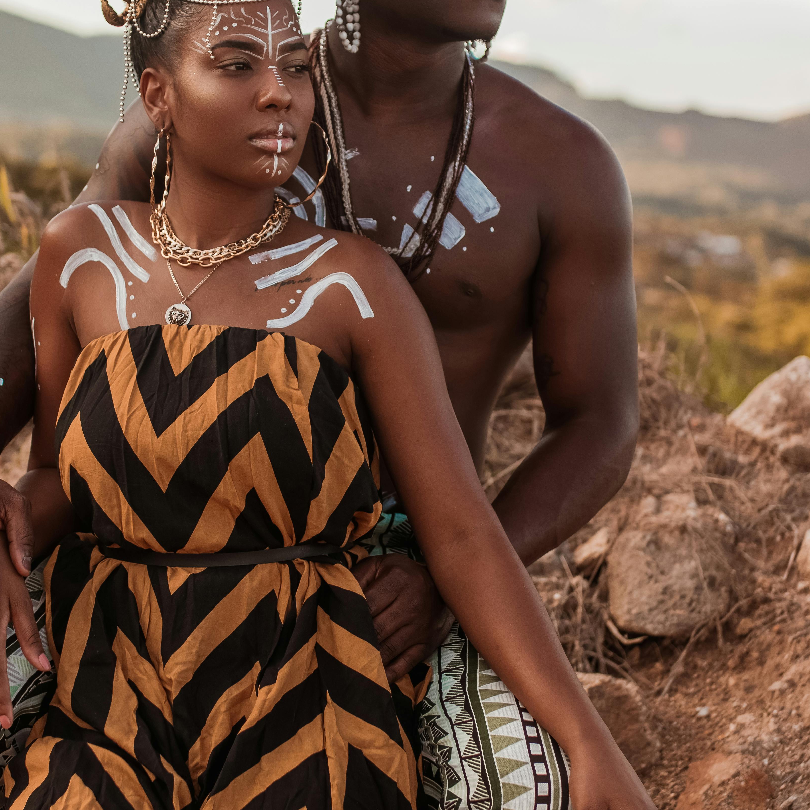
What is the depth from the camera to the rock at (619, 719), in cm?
274.4
